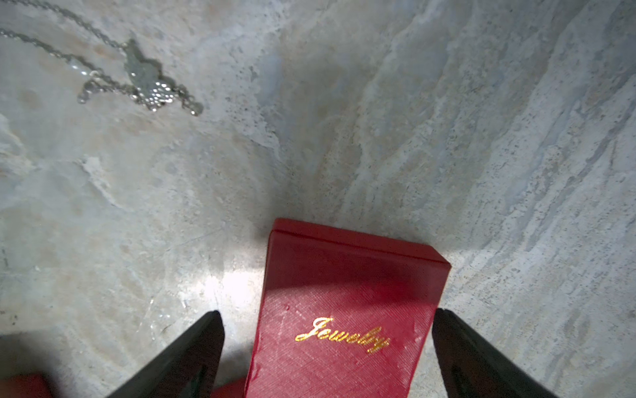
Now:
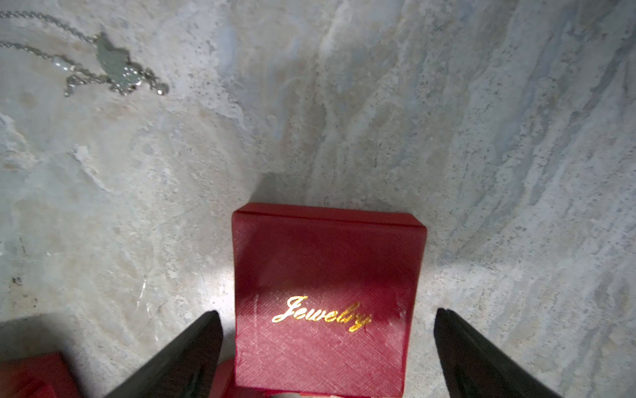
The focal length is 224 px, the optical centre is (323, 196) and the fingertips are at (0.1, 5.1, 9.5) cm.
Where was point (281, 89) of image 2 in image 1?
[321, 125]
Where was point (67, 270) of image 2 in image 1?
[60, 287]
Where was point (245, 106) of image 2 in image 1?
[282, 137]
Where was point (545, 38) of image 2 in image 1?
[558, 112]
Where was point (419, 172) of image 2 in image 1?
[439, 216]
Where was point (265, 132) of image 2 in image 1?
[299, 164]
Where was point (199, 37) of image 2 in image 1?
[242, 62]
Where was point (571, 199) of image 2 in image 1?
[558, 248]
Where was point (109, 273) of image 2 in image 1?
[111, 292]
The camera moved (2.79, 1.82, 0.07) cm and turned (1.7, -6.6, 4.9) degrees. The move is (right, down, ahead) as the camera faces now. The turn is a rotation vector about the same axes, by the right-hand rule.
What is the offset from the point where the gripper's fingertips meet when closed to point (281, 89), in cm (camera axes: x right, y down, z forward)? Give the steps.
Same point in image 1: (321, 125)
Lens distortion: small
Corrected for the turn = (321, 125) rotated by (-1.7, 6.6, -4.9) degrees = (341, 131)
Parallax in x = 341 - 281 = 60 px
Pixels from centre = 341 - 323 = 18 px
Depth = (focal length × move right - pixels from centre × move ahead) / parallax = (224 × 2.79 - 18 × 0.07) / 60 = (624.96 - 1.26) / 60 = 623.7 / 60 = 10.4 cm
Right of the camera ≈ -2.0 cm
Down from the camera ≈ -4.6 cm
Offset = (right, down, depth) - fingertips = (-2.0, -4.6, 10.4) - (0.1, 5.1, 9.5) = (-2.1, -9.7, 0.9) cm
Would the fingertips close on that exact spot? no
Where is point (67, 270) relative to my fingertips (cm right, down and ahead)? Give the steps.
Same point in image 1: (60, 287)
Lens distortion: small
Corrected for the turn = (60, 287) rotated by (-1.7, 6.6, -4.9) degrees = (119, 303)
Parallax in x = 119 - 67 = 52 px
Pixels from centre = 119 - 323 = -204 px
Depth = (focal length × move right - pixels from centre × move ahead) / parallax = (224 × 2.79 - (-204) × 0.07) / 52 = (624.96 - (-14.28)) / 52 = 639.24 / 52 = 12.3 cm
Right of the camera ≈ -14.1 cm
Down from the camera ≈ 3.8 cm
Offset = (right, down, depth) - fingertips = (-14.1, 3.8, 12.3) - (0.1, 5.1, 9.5) = (-14.2, -1.3, 2.8) cm
Would the fingertips close on that exact spot? no
